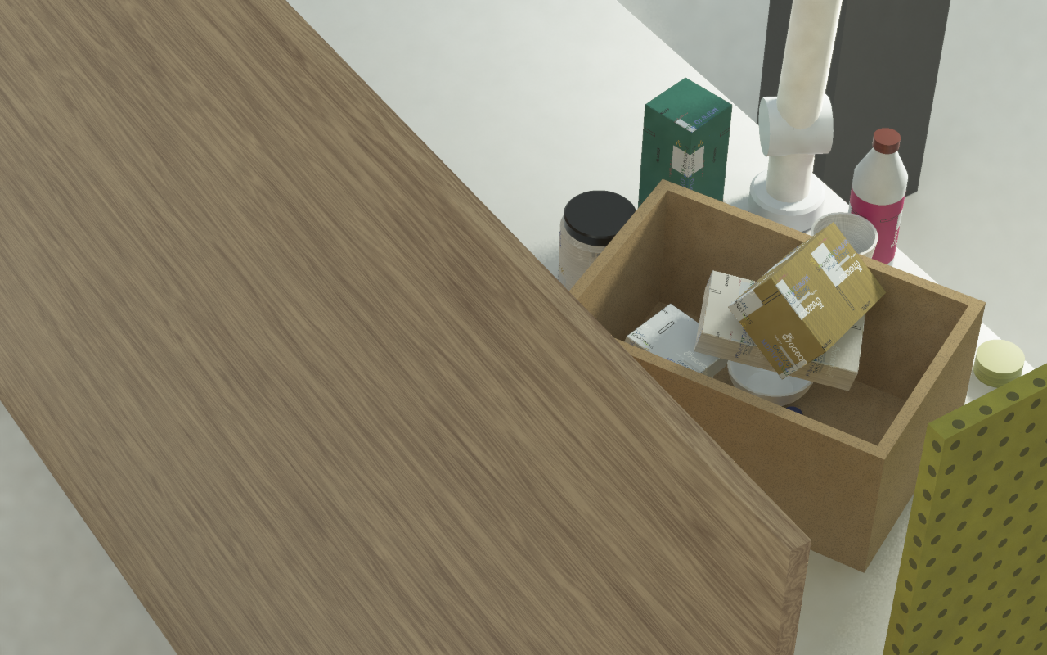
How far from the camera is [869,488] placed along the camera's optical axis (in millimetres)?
2360

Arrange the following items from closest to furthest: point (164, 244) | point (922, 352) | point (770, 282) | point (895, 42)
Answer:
1. point (770, 282)
2. point (922, 352)
3. point (164, 244)
4. point (895, 42)

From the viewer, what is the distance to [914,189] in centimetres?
431.7

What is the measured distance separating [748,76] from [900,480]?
222.6 cm

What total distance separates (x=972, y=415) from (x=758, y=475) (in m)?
0.608

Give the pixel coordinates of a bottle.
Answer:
[881,191]

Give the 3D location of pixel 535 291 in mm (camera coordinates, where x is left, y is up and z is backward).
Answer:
(-10, 30, -1999)

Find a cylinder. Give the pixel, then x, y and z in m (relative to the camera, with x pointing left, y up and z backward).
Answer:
(998,363), at (-0.523, -0.039, -2.632)

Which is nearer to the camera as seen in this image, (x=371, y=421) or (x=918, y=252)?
(x=371, y=421)

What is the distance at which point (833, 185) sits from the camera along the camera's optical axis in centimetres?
416.4

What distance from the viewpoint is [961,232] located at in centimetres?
425.4

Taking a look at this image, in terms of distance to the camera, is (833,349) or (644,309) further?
(644,309)

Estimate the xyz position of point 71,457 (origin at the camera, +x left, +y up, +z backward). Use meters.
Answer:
(0.688, -0.197, -3.639)

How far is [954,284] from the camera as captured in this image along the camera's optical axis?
4.155m

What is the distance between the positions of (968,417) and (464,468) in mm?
604

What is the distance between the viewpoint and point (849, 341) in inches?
97.65

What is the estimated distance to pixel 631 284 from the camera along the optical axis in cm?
261.7

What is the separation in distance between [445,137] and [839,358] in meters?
0.682

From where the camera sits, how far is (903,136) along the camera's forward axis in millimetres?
4194
